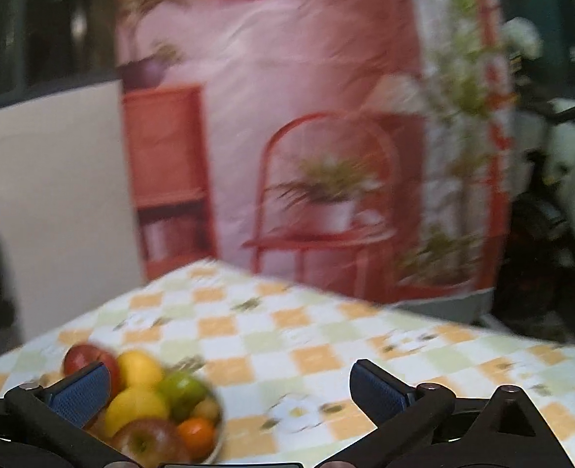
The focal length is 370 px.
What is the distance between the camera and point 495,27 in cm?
100.2

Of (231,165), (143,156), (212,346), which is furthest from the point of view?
(231,165)

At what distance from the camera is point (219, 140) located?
0.908 m

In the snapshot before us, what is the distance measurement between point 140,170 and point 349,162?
55.9 centimetres

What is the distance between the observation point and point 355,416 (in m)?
0.342

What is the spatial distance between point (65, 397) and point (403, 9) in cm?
118.9

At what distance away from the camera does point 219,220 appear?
37.88 inches

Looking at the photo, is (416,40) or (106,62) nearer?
(416,40)

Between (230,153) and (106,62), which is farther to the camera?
(106,62)

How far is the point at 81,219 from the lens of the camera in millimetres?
1140

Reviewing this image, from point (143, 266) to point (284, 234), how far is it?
0.399 m

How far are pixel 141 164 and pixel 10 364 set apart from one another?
604mm

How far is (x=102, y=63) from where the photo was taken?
1.120 m

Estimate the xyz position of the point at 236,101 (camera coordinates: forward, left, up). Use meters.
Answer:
(0.893, 0.121, 0.341)

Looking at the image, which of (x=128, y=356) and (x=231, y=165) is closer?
(x=128, y=356)

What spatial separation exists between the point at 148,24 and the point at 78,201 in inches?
26.25

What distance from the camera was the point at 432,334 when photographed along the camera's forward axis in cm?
49.5

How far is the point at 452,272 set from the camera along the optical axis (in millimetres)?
1207

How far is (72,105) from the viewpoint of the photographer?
3.410ft

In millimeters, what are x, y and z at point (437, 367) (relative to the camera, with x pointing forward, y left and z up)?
(416, -195, -160)

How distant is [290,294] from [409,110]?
2.331ft

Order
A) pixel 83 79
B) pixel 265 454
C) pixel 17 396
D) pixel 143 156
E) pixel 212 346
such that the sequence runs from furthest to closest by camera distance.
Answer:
1. pixel 83 79
2. pixel 143 156
3. pixel 212 346
4. pixel 265 454
5. pixel 17 396

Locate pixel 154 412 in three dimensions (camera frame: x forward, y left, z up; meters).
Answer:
(0.275, 0.112, -0.153)
